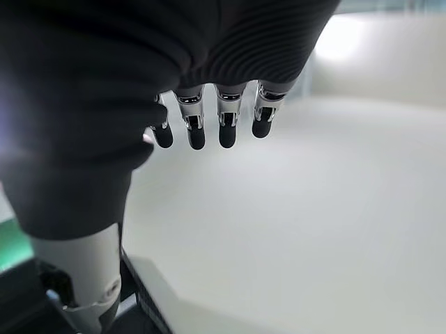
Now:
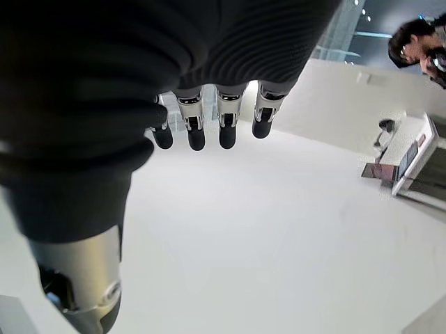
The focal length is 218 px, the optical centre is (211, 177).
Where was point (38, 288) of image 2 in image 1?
[167, 253]
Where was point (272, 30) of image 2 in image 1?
on the gripper
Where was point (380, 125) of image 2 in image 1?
out of view
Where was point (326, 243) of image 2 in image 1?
out of view
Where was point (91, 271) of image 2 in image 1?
on the gripper
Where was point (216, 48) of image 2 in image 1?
on the gripper
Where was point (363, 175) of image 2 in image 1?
out of view
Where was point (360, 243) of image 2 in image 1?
out of view
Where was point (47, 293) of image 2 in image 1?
on the gripper
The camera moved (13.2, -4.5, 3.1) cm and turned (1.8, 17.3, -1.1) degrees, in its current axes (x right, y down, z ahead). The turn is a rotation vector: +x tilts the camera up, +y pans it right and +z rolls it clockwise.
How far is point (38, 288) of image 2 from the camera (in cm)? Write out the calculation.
In image 1: (167, 253)
Lens distortion: small
Without the rotation = (167, 253) rotated by (-1.8, -17.3, 1.1) degrees = (89, 269)
Shift in x = 89 − 38 = 51 px
Pixels from centre = 89 − 211 = -122 px
Depth = (focal length × move right − pixels from centre × move ahead) ÷ shift = (218 × 13.2 − (-122) × 3.1) ÷ 51 = (2877.6 − (-378.2)) ÷ 51 = 3255.8 ÷ 51 = 63.8 cm
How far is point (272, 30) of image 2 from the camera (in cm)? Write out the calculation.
In image 1: it moves with the camera, so can't triangulate
Depth by eye ≈ 6.5 cm
